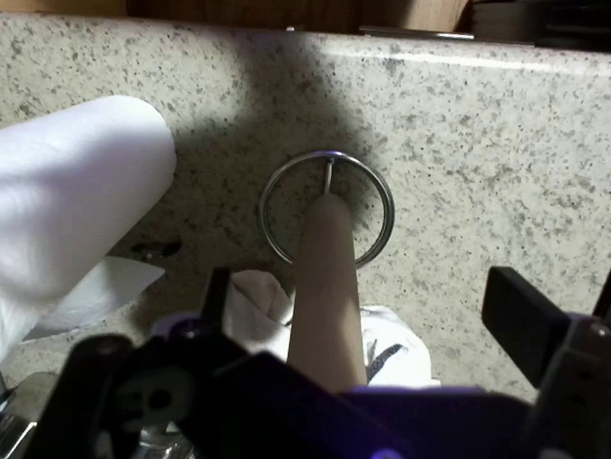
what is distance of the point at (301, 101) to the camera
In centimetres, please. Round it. 43 cm
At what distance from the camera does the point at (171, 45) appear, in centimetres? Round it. 42 cm
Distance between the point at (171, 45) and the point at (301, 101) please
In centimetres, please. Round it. 13 cm
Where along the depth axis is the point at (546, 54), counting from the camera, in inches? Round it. 16 in
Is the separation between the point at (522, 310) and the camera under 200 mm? yes
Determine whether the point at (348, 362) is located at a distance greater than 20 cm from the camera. yes
